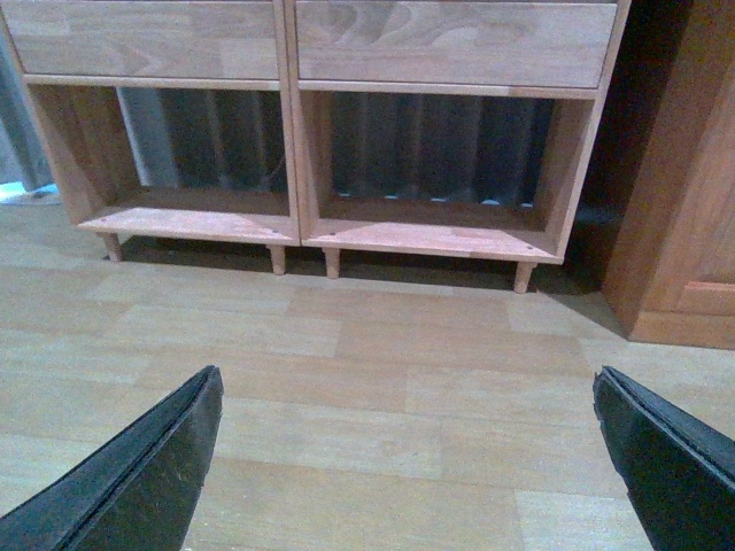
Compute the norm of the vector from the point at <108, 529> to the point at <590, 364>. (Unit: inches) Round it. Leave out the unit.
38

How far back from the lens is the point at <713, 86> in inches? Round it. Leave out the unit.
28

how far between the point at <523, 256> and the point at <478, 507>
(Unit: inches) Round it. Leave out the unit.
23

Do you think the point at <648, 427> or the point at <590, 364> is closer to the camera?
point at <648, 427>

